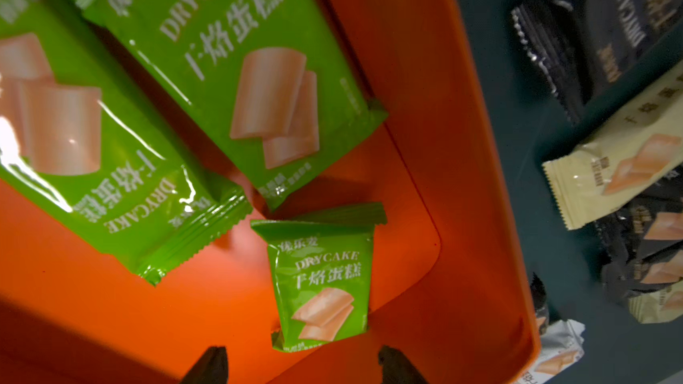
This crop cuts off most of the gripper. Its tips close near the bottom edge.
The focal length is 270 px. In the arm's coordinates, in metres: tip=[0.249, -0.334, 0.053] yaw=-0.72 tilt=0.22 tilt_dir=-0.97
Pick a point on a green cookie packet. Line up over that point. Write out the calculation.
Green cookie packet: at (237, 45)
Where the gripper would land: (292, 307)
Gap right in the image ≈ -0.012 m
Gap up in the image ≈ 0.092 m
Image right, in the arm's axes = (cos(yaw), sin(yaw)) = (cos(-0.72), sin(-0.72)) = (0.752, -0.659)
Image up, in the arm's axes = (-sin(yaw), cos(yaw)) = (0.659, 0.752)
Move = gap right × image right + gap up × image up = -0.012 × (0.752, -0.659) + 0.092 × (0.659, 0.752) = (0.052, 0.077) m
Goal = tip + move = (0.249, -0.334) + (0.052, 0.077) = (0.301, -0.257) m
Distance to move = √(0.052² + 0.077²) = 0.093 m
Lined up to begin with (within 0.02 m)? 0.093 ≥ 0.02, so no
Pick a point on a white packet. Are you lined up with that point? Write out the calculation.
White packet: at (562, 352)
Where the gripper would land: (292, 307)
Gap right in the image ≈ 0.187 m
Gap up in the image ≈ -0.082 m
Image right, in the arm's axes = (cos(yaw), sin(yaw)) = (cos(-0.72), sin(-0.72)) = (0.752, -0.659)
Image up, in the arm's axes = (-sin(yaw), cos(yaw)) = (0.659, 0.752)
Move = gap right × image right + gap up × image up = 0.187 × (0.752, -0.659) + (-0.082) × (0.659, 0.752) = (0.087, -0.185) m
Goal = tip + move = (0.249, -0.334) + (0.087, -0.185) = (0.336, -0.519) m
Distance to move = √(0.087² + (-0.185)²) = 0.204 m
Lined up (within 0.02 m)? 0.204 ≥ 0.02, so no
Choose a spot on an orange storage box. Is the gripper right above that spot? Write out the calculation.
Orange storage box: at (317, 383)
Where the gripper would land: (292, 307)
Gap right in the image ≈ 0.010 m
Gap up in the image ≈ -0.051 m
Image right, in the arm's axes = (cos(yaw), sin(yaw)) = (cos(-0.72), sin(-0.72)) = (0.752, -0.659)
Image up, in the arm's axes = (-sin(yaw), cos(yaw)) = (0.659, 0.752)
Move = gap right × image right + gap up × image up = 0.010 × (0.752, -0.659) + (-0.051) × (0.659, 0.752) = (-0.026, -0.045) m
Goal = tip + move = (0.249, -0.334) + (-0.026, -0.045) = (0.223, -0.379) m
Distance to move = √((-0.026)² + (-0.045)²) = 0.052 m
Lined up (within 0.02 m)? 0.052 ≥ 0.02, so no
